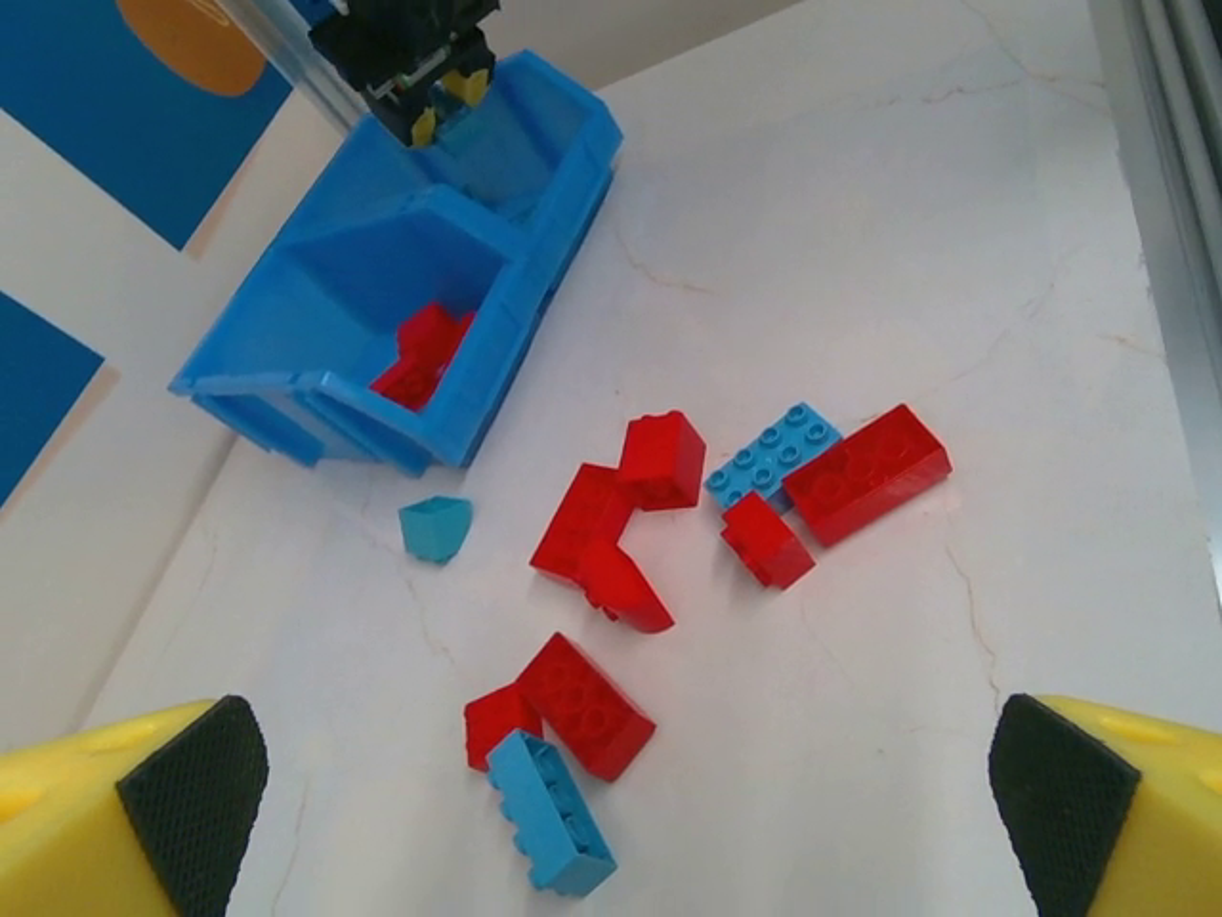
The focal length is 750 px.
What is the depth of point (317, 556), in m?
0.529
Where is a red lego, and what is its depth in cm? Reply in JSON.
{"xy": [892, 459], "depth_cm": 31.8}
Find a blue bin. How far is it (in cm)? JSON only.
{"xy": [472, 224], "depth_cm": 49.2}
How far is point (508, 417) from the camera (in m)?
0.505
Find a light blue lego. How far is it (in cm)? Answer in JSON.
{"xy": [562, 841], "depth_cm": 28.9}
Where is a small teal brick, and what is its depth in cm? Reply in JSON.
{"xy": [434, 524], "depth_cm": 44.4}
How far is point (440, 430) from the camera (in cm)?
45.3
